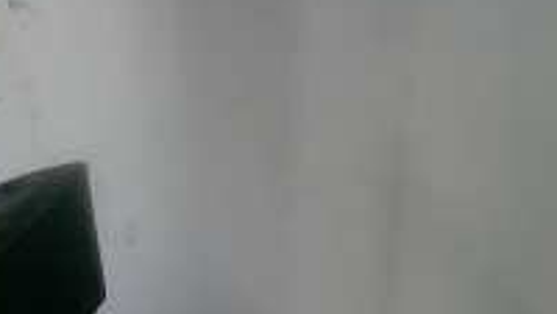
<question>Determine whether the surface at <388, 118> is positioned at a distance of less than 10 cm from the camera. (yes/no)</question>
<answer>no</answer>
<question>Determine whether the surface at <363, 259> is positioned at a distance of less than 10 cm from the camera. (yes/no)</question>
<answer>no</answer>
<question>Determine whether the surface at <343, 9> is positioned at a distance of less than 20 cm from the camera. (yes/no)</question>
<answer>no</answer>
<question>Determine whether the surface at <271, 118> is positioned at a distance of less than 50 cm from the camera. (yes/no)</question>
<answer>yes</answer>
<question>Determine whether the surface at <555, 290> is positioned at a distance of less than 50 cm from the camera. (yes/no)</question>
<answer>yes</answer>
